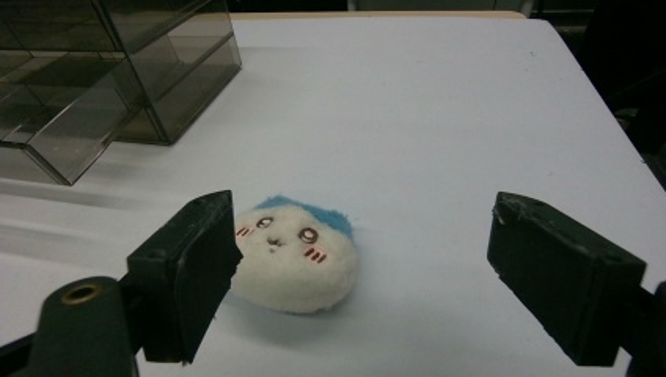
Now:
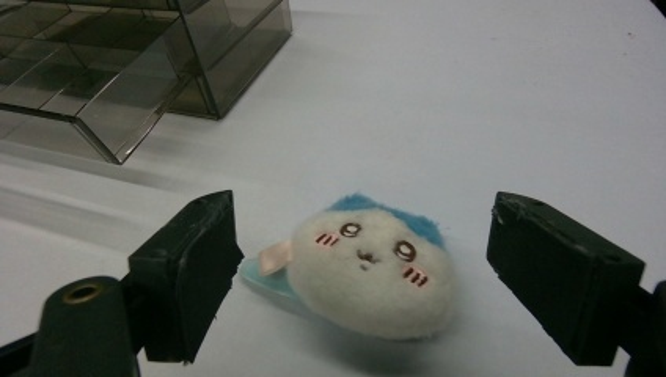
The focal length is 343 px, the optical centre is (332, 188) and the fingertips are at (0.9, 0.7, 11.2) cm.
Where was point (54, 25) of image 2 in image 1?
[15, 70]
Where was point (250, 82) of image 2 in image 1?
[200, 111]
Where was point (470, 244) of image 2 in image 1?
[382, 233]
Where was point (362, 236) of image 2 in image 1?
[272, 226]
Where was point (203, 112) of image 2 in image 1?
[154, 139]
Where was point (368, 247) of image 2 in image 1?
[276, 234]
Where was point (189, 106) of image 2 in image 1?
[140, 134]
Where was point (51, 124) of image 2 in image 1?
[5, 155]
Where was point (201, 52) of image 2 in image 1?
[149, 86]
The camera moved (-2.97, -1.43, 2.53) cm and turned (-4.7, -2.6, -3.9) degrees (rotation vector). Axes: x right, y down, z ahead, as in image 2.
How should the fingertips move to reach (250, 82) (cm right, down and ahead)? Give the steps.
In image 1: (200, 111)
Lens distortion: small
Without the rotation = (200, 111) rotated by (4.7, 2.6, 3.9) degrees = (221, 74)
Shift in x = 221 - 250 = -29 px
Pixels from centre = 221 - 332 = -111 px
Depth = (focal length * move right - pixels from centre * move ahead) / shift = (343 * (-2.97) - (-111) * 2.53) / (-29) = (-1018.71 - (-280.83)) / (-29) = -737.88 / (-29) = 25.4 cm
Right of the camera = (x - centre x) * depth / focal length = (250 - 332) * 25.4 / 343 = -6.1 cm
Down from the camera = (y - centre y) * depth / focal length = (82 - 188) * 25.4 / 343 = -7.8 cm
From the fingertips = (right, down, depth) - fingertips = (-6.1, -7.8, 25.4) - (0.9, 0.7, 11.2) = (-7.0, -8.5, 14.2) cm
Is that point where the fingertips would close? no
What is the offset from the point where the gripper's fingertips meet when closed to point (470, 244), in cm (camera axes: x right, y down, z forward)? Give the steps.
In image 1: (382, 233)
Lens distortion: small
Without the rotation = (382, 233) rotated by (4.7, 2.6, 3.9) degrees = (395, 209)
Shift in x = 395 - 470 = -75 px
Pixels from centre = 395 - 332 = 63 px
Depth = (focal length * move right - pixels from centre * move ahead) / shift = (343 * (-2.97) - 63 * 2.53) / (-75) = (-1018.71 - 159.39) / (-75) = -1178.1 / (-75) = 15.7 cm
Right of the camera = (x - centre x) * depth / focal length = (470 - 332) * 15.7 / 343 = 6.3 cm
Down from the camera = (y - centre y) * depth / focal length = (244 - 188) * 15.7 / 343 = 2.6 cm
From the fingertips = (right, down, depth) - fingertips = (6.3, 2.6, 15.7) - (0.9, 0.7, 11.2) = (5.4, 1.9, 4.5) cm
Is that point where the fingertips would close? no
